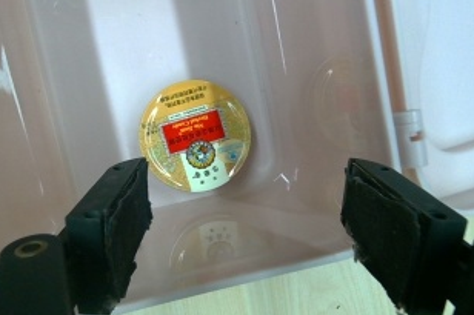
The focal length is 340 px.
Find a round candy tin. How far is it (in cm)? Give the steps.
Position in the image: (196, 129)
Edge pixels: (139, 135), (250, 135)
Size in pixels = 250 - 139 = 111 px
Physical size ~ 6.8 cm
Distance = focal length * physical size / size in pixels = 340 * 6.8 / 111 = 20.8 cm
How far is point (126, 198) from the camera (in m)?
0.081
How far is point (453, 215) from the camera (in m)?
0.066
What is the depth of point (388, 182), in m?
0.080
